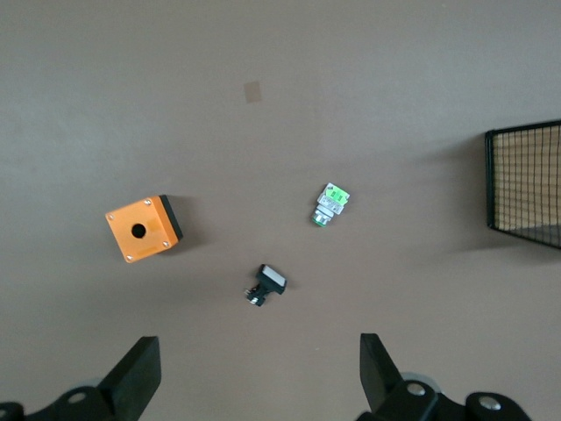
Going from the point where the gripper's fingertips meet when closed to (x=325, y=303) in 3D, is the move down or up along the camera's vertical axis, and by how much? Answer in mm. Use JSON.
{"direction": "down", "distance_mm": 85}

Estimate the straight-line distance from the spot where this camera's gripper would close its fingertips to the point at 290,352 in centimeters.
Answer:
44.8

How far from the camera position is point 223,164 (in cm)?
52.9

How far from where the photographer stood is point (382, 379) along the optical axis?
114 mm

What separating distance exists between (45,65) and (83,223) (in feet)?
0.797

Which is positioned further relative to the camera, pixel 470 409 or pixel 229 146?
pixel 229 146

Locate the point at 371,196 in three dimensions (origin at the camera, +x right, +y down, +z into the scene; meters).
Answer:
(0.140, -0.029, 0.540)

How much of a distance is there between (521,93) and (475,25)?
12.6 cm

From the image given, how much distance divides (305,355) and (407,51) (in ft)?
1.687

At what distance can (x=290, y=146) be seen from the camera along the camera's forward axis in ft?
1.728

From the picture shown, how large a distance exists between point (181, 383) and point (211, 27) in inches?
22.84

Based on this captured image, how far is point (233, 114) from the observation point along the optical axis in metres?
0.518

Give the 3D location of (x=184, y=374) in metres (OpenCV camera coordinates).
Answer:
(-0.170, 0.275, 0.581)

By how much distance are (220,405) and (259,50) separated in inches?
23.27

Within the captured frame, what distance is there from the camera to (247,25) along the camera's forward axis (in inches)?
19.68

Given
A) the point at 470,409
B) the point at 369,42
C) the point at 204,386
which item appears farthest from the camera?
the point at 204,386

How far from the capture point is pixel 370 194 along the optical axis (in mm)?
539

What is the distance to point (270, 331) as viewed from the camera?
1.876ft

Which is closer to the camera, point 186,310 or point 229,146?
point 229,146

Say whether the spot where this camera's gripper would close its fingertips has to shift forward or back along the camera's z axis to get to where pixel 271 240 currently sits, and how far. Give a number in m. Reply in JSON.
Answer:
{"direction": "forward", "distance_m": 0.384}

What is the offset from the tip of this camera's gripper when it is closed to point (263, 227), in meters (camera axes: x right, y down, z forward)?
(-0.021, -0.041, 0.381)

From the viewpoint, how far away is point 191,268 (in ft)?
1.817

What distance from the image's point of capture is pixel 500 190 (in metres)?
0.522

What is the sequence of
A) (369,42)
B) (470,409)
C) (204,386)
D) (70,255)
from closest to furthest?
1. (470,409)
2. (369,42)
3. (70,255)
4. (204,386)

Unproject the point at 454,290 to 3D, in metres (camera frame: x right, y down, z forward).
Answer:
(0.286, 0.128, 0.565)

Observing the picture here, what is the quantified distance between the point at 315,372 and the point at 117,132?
0.509 meters
